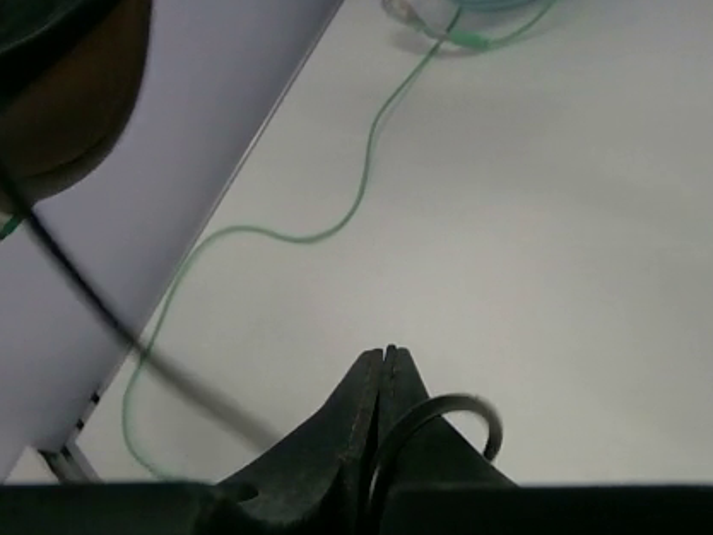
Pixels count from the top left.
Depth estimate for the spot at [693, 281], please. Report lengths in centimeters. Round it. Depth: 34 centimeters.
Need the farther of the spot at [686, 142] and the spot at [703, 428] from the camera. the spot at [686, 142]
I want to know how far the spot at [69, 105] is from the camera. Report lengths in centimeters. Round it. The depth is 20 centimeters.
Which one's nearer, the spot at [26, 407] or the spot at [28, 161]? The spot at [28, 161] is nearer.
